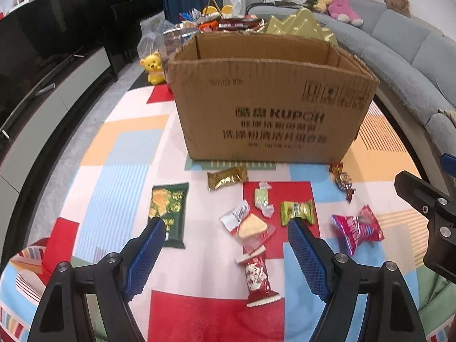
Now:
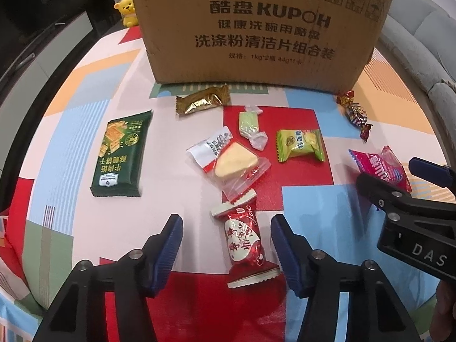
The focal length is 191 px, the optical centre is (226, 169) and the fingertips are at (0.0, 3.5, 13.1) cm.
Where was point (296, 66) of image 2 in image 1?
[297, 149]
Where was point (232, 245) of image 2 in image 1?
[249, 281]
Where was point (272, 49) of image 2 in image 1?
[279, 140]
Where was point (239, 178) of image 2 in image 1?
[254, 239]
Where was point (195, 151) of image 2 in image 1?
[225, 220]
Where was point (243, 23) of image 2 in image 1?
[259, 123]
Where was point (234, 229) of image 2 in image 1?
[251, 271]
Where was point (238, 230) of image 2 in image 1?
[254, 271]
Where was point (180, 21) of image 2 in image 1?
[212, 120]
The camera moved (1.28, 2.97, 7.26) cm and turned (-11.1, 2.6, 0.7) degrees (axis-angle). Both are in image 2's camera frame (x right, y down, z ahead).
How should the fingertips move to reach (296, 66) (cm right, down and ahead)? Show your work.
Same point in image 1: (297, 149)
Lens distortion: too large to triangulate
Depth by eye: about 15.9 cm
Right of the camera: about 6.9 cm
Down from the camera: about -10.2 cm
Offset = (right, down, depth) - fingertips = (6.9, -10.2, 15.9) - (0.0, 3.5, 13.1) = (6.9, -13.7, 2.8) cm
Is that point where the fingertips would close? no
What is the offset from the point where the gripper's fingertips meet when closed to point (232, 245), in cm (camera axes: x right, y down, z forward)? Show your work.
Same point in image 1: (249, 281)
Lens distortion: too large to triangulate
Depth by eye: about 11.1 cm
Right of the camera: about 0.3 cm
Down from the camera: about 4.7 cm
Offset = (right, down, depth) - fingertips = (0.3, 4.7, 11.1) - (0.0, 3.5, 13.1) = (0.3, 1.2, -2.0) cm
Is that point where the fingertips would close? yes
